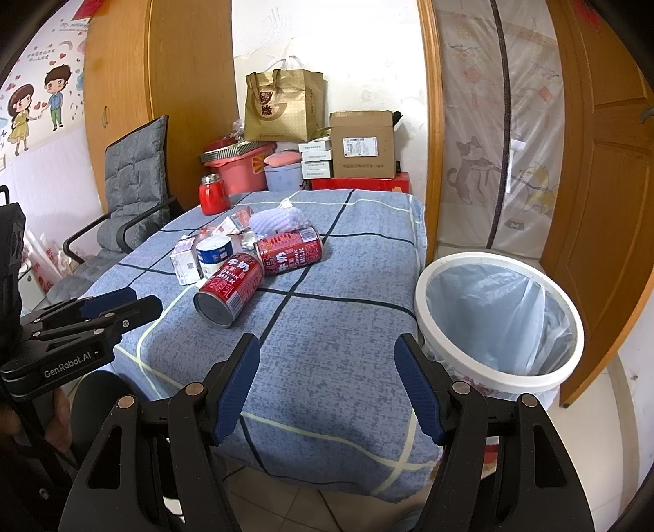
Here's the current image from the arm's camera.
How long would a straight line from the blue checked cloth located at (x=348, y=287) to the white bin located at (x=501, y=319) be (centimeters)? A straight line from the blue checked cloth located at (x=348, y=287) to the white bin located at (x=501, y=319) would be 26.5 cm long.
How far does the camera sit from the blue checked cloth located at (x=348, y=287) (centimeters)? Along the camera's viewing axis, the blue checked cloth located at (x=348, y=287) is 29.7 cm out.
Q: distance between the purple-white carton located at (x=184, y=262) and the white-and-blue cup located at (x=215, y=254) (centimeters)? The direct distance between the purple-white carton located at (x=184, y=262) and the white-and-blue cup located at (x=215, y=254) works out to 6.8 cm.
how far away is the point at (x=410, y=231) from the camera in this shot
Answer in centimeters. The range from the camera to the point at (x=410, y=231) is 42.8 cm.
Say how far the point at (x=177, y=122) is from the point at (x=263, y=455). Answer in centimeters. The point at (x=263, y=455) lies at a distance from the point at (x=177, y=122) of about 110.4 cm.
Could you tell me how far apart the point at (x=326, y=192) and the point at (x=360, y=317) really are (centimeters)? The straight-line distance between the point at (x=326, y=192) and the point at (x=360, y=317) is 47.6 cm.
